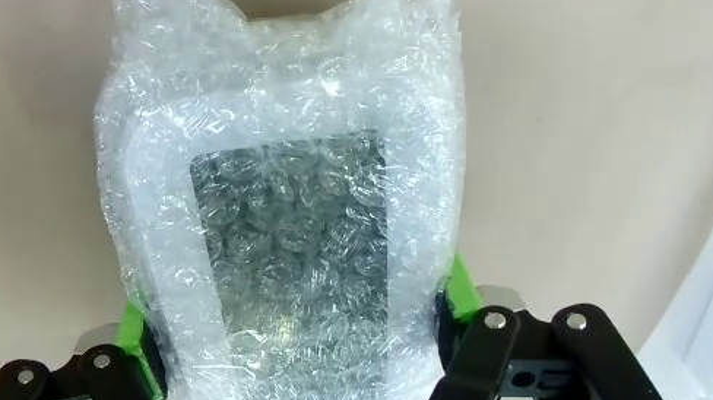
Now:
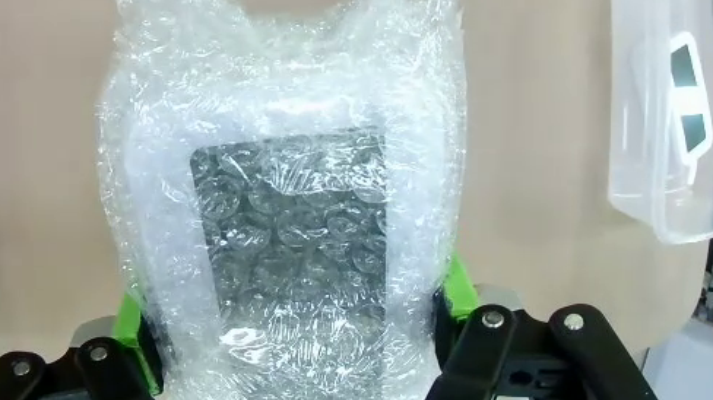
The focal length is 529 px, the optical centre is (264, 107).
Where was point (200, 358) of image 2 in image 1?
moved
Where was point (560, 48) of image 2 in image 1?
[657, 173]
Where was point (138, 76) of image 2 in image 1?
moved
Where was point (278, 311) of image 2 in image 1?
moved
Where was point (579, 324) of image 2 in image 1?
on the gripper
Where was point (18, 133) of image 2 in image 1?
out of view
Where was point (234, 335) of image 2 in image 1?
moved
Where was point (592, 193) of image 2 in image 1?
out of view
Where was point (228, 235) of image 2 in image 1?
moved
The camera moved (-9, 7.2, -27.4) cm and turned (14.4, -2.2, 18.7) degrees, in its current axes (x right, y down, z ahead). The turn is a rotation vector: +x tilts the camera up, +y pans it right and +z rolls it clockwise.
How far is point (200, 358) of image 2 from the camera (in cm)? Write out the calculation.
In image 1: it moved, so can't triangulate
Depth ≈ 11.6 cm
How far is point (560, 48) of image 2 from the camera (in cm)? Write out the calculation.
In image 1: (657, 173)
Lens distortion: too large to triangulate
Depth ≈ 45.5 cm
